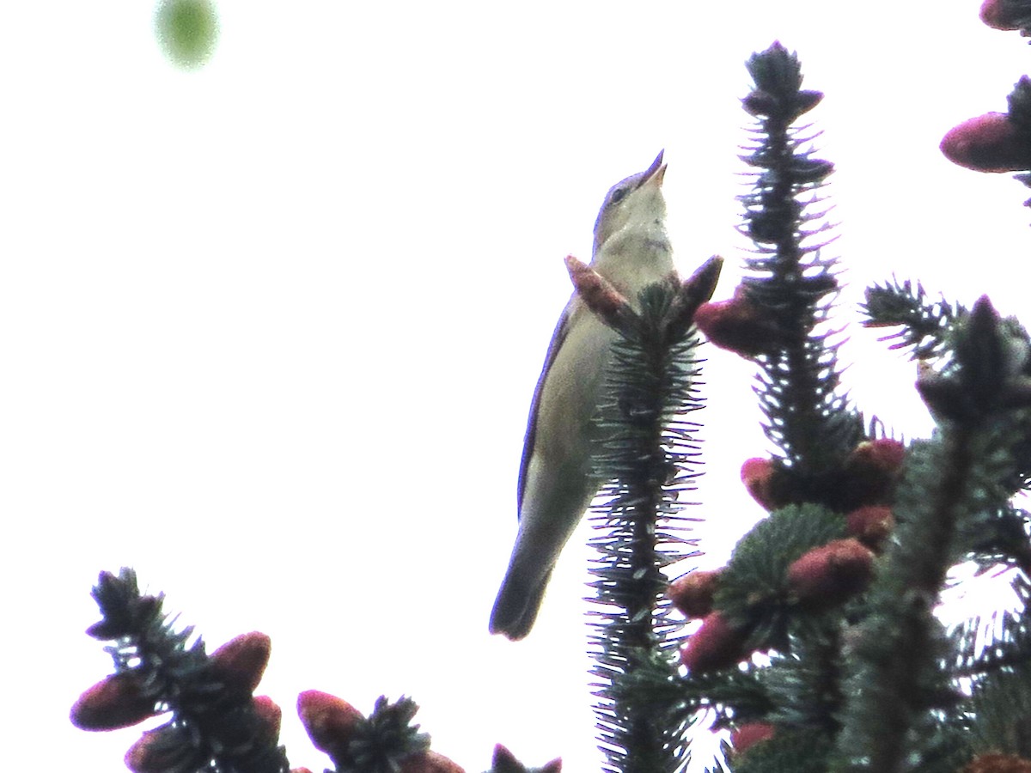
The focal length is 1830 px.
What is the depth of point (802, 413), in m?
0.248
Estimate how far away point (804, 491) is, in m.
0.246
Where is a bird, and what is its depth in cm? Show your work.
Pixel: (576, 398)
Opposite edges: (506, 634), (663, 151)
Apparent span = sqrt((663 - 506)^2 + (634 - 151)^2) = 508 px
Actual span ≈ 12.3 cm
Distance from the camera = focal length * actual span / apparent span = 1830 * 12.3 / 508 = 44.3 cm
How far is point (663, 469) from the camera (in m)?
0.280
